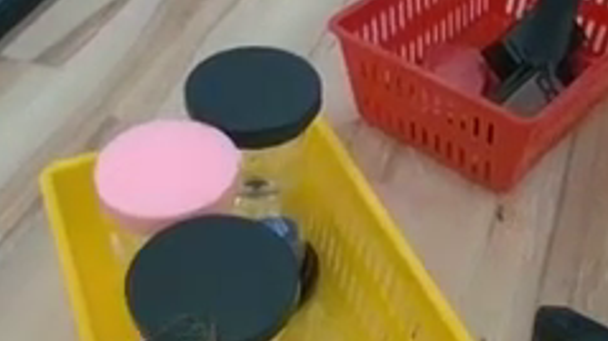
Turned upside down by a half turn, would the image show the pink cylinder seen at [169, 164] in its right half?
yes

With columns numbered from the right edge, is the column shift that would bring the red basket seen at [451, 3] to the centre negative or positive?
positive

If this photo were printed on thin paper and viewed from the front, which side would the pink cylinder seen at [169, 164] be on, left or right?
left

